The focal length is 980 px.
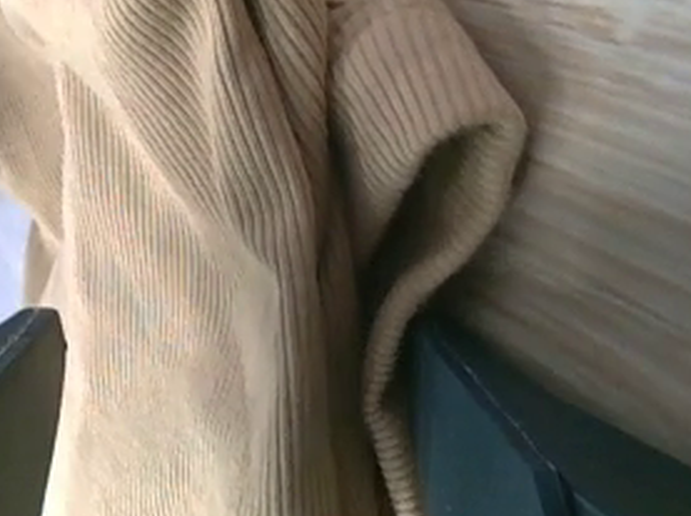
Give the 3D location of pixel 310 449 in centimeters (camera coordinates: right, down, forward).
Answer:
(-0.5, 2.6, 13.6)

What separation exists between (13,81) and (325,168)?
0.418 feet

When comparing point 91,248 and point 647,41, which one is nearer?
point 647,41

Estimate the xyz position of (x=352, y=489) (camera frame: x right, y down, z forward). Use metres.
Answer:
(0.001, 0.033, 0.144)

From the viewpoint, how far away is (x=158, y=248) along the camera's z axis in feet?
0.53

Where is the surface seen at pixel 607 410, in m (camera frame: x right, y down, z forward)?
(0.032, 0.019, 0.126)

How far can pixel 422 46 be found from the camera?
12.4 centimetres

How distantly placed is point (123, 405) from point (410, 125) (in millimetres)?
91

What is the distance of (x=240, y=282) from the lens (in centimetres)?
14.0

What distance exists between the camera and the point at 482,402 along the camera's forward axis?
0.11 m

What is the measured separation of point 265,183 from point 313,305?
18mm

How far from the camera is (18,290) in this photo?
465mm

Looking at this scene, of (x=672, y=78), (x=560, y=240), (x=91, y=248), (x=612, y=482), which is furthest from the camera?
(x=91, y=248)

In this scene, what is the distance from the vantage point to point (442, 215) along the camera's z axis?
13.2 cm

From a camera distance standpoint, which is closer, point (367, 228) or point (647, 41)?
point (647, 41)

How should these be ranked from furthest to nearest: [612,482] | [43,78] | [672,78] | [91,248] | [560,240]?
[43,78], [91,248], [560,240], [672,78], [612,482]

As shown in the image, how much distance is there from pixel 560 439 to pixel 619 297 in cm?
3.0

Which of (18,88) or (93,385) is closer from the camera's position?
(93,385)

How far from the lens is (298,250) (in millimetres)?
129

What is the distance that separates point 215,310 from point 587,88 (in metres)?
0.07

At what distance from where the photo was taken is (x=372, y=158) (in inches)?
4.97

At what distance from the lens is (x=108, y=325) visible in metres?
0.18
